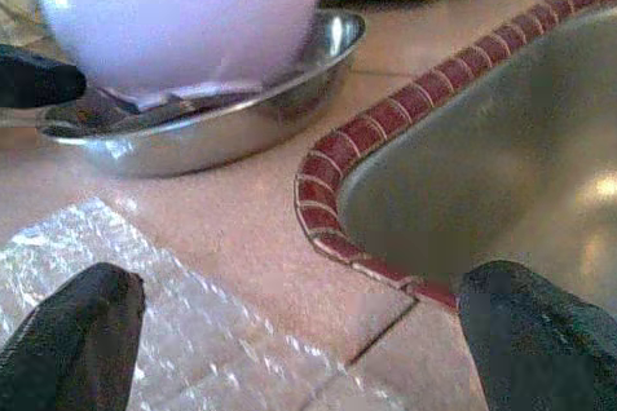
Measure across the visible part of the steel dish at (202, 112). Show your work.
True size ≈ 13.2 cm
Opposite edges: (86, 155), (351, 58)
Size in the image = sqrt((351 - 86)^2 + (155 - 58)^2) = 282 px
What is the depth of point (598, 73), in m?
0.332
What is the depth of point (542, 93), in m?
0.324
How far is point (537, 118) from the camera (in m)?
0.330
